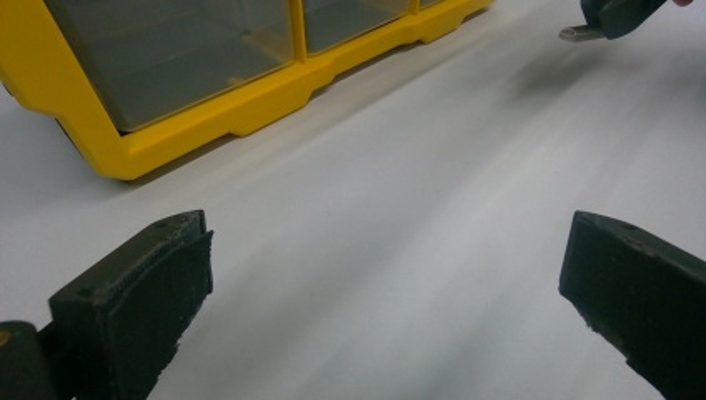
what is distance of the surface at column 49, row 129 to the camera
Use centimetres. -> 23.0 cm.
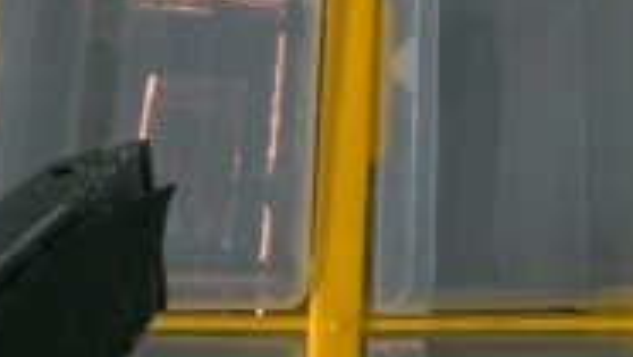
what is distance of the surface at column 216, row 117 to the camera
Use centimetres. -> 18.4 cm.
